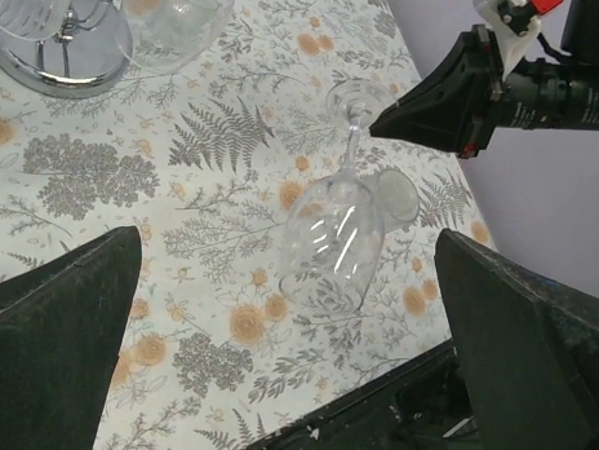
how far r the fingers from the floral cloth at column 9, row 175
Options: 90.0 cm | 40.4 cm | 60.3 cm | 27.1 cm
Answer:
40.4 cm
